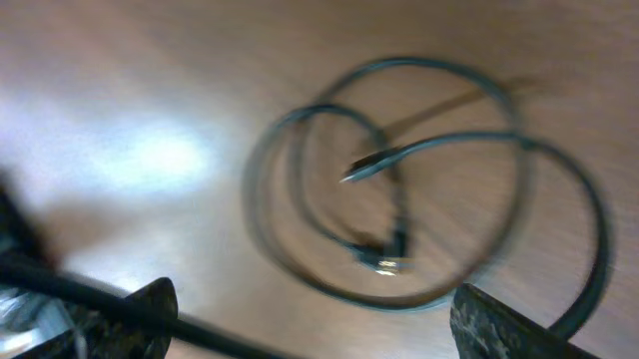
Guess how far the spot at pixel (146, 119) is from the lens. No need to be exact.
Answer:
0.35 metres
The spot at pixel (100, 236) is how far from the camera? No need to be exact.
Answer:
0.38 metres
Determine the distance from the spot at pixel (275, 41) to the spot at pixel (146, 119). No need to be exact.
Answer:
0.17 metres
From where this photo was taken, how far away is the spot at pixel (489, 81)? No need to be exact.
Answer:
0.22 metres
